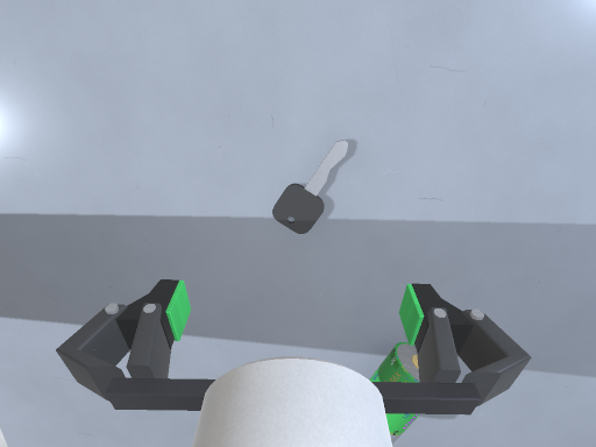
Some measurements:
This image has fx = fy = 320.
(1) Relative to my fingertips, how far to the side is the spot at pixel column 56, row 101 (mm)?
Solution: 122mm left or so.
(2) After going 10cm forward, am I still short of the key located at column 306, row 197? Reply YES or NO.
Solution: NO
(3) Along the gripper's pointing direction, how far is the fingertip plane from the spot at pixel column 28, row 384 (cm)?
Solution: About 2.7cm.
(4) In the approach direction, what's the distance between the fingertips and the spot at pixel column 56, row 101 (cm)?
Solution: Approximately 6.5cm.
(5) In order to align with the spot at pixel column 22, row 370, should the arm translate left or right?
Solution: From what I can see, left.
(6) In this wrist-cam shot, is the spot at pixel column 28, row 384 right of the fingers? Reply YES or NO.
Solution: NO
